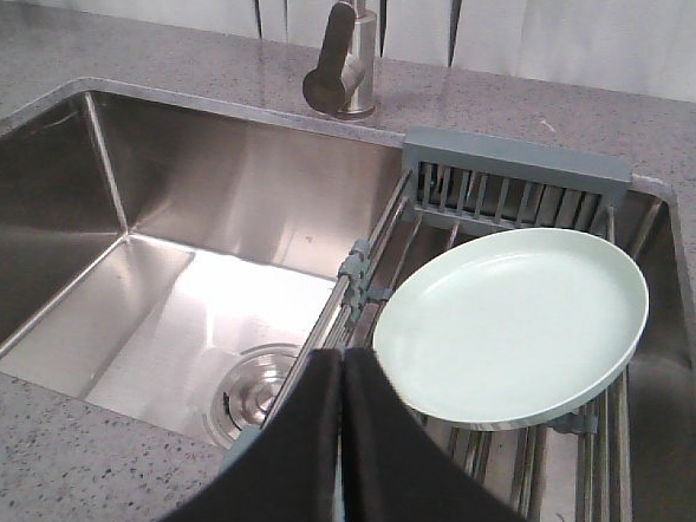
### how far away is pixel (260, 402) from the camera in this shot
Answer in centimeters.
56.5

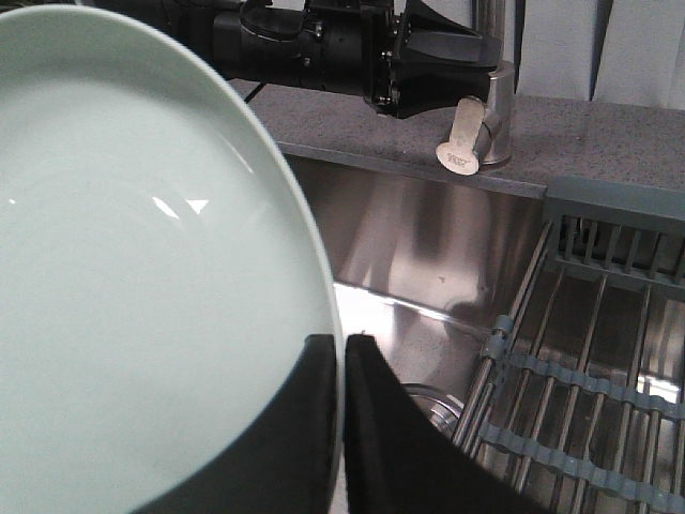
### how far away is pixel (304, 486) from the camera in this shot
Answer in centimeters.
6.3

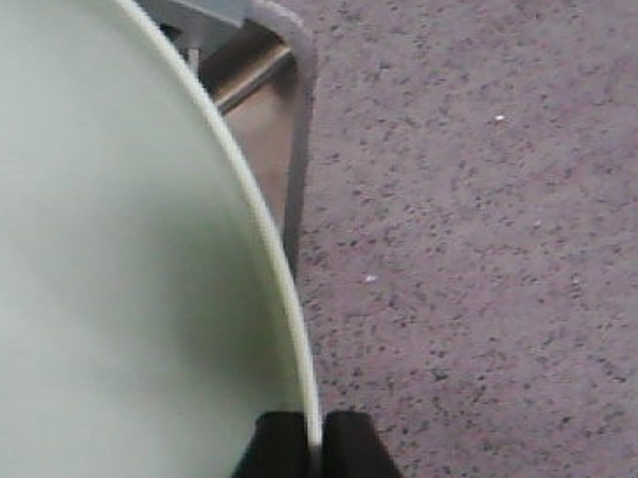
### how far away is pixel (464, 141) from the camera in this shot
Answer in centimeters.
39.0

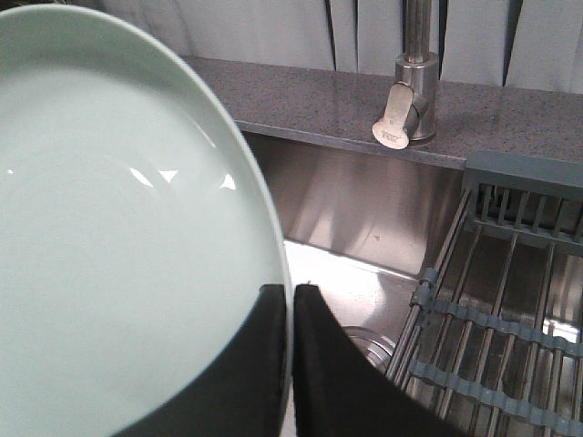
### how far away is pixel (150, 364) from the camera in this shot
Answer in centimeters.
14.2

